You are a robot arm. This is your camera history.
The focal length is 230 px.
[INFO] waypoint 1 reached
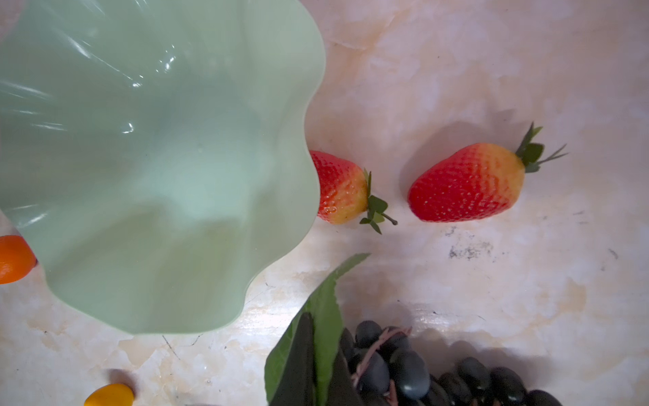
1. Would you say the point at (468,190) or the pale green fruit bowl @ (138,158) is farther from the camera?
The pale green fruit bowl @ (138,158)
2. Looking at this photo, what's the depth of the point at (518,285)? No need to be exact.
~158 mm
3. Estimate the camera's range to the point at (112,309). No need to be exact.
~148 mm
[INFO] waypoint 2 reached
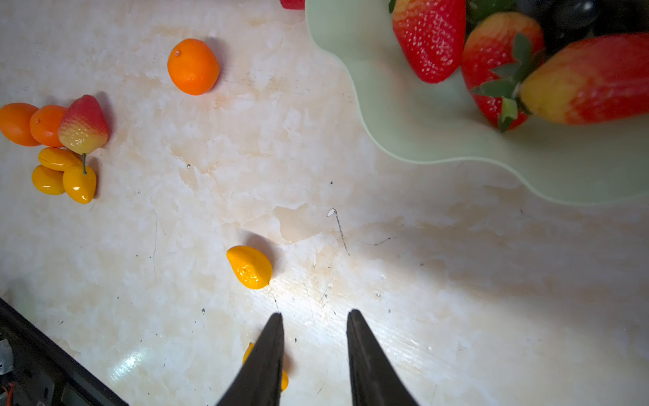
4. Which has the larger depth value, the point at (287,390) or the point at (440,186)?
The point at (287,390)
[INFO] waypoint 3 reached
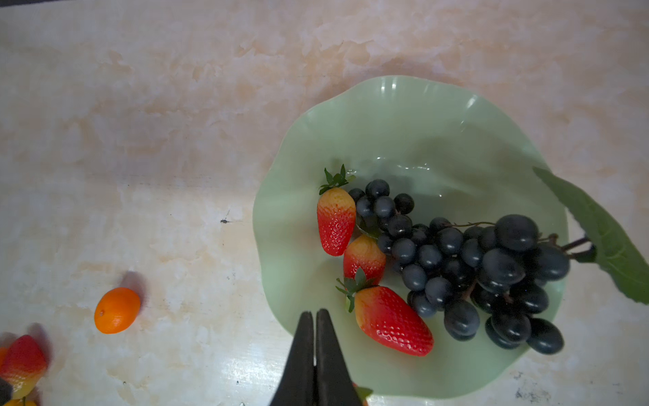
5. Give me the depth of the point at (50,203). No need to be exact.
~293 mm
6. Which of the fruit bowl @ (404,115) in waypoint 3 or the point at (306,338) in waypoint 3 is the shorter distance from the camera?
The point at (306,338) in waypoint 3
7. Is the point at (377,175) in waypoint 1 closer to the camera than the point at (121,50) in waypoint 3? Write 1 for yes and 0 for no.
1
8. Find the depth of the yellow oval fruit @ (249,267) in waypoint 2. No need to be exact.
~170 mm
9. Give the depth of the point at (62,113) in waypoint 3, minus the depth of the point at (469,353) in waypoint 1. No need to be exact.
135 mm
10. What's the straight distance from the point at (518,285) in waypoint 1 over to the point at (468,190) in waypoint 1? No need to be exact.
~79 mm
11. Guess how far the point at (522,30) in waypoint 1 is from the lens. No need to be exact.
~143 mm
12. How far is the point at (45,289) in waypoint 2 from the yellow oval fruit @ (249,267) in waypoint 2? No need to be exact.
~291 mm
